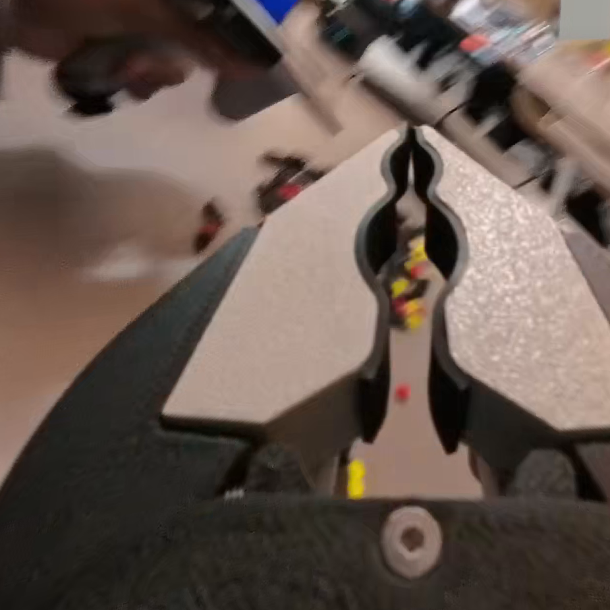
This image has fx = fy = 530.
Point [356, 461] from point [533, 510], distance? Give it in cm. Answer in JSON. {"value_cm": 22.0}
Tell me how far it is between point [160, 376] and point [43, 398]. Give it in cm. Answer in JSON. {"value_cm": 18.8}
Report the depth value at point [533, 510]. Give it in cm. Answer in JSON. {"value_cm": 5.5}
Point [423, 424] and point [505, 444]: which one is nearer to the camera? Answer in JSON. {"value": "point [505, 444]"}
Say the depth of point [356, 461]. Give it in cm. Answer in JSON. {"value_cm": 27.0}
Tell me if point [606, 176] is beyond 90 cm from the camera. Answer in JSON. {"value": false}
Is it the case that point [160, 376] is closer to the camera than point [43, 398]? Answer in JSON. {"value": true}
